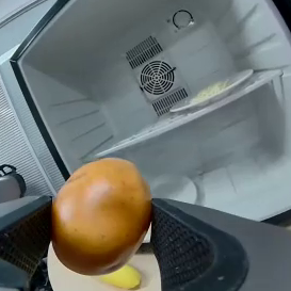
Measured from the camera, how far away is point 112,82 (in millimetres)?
395

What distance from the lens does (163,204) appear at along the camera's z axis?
0.090 m

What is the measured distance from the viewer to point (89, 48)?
0.983 feet

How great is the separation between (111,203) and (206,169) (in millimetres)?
358

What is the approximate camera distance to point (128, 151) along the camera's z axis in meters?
0.462

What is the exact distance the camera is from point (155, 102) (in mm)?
390

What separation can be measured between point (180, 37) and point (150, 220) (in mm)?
371

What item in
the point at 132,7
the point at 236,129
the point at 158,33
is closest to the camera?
the point at 132,7

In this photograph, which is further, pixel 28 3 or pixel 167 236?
pixel 28 3

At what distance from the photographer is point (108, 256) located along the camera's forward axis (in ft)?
0.252

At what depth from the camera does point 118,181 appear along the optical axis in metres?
0.084

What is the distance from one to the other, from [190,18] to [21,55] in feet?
1.206

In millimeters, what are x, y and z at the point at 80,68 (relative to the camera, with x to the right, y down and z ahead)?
(-155, -191, 345)

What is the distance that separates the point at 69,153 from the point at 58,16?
23.5cm

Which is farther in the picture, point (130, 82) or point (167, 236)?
point (130, 82)

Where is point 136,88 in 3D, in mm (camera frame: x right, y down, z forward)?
(-17, -143, 388)

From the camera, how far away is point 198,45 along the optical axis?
0.321 metres
